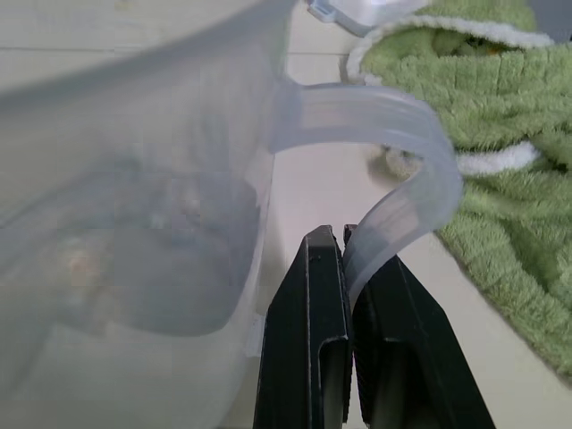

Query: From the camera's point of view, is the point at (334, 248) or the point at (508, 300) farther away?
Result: The point at (508, 300)
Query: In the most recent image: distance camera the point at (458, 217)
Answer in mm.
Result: ~165 mm
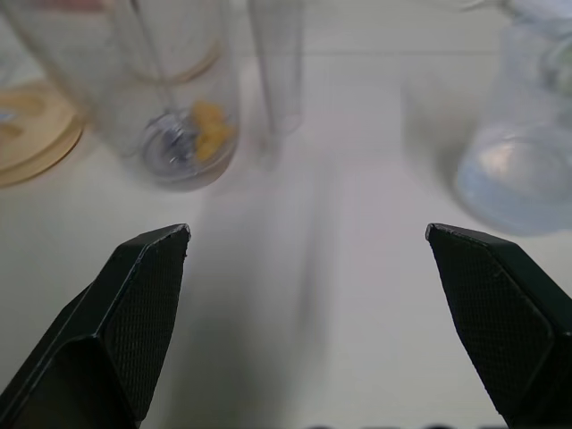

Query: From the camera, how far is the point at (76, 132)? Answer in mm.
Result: ~318 mm
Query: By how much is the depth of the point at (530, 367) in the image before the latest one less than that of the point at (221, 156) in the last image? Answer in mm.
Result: 159 mm
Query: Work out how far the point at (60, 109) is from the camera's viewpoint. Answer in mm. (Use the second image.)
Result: ~324 mm
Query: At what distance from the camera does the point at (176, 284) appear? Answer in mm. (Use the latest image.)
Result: ~89 mm
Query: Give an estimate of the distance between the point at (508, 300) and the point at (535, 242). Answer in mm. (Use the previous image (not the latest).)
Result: ~30 mm
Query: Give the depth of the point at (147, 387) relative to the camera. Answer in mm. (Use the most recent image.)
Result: ~68 mm
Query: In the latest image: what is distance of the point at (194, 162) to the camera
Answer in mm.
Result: ~285 mm
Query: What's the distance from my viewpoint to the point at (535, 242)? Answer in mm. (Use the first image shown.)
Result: ~153 mm
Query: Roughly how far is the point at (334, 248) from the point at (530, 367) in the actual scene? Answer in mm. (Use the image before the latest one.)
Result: ~117 mm
